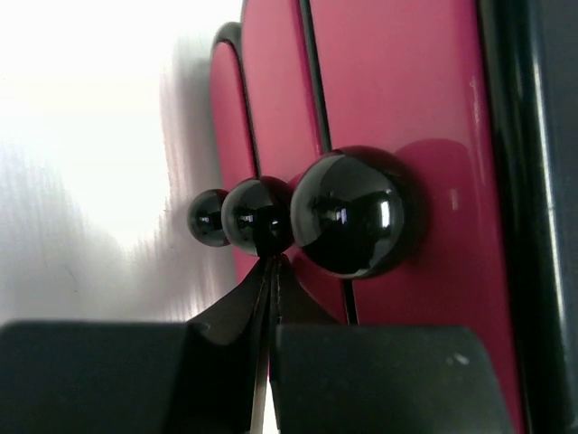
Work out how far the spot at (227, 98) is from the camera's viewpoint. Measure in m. 0.181 meters.
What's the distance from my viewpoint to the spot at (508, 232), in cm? 6.3 centimeters.
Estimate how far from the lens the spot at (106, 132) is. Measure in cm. 19.3 centimeters.
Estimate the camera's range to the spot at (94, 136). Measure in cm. 19.0 centimeters.
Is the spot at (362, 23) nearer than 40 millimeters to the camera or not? No.
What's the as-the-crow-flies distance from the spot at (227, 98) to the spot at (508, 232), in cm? 15.2 centimeters.
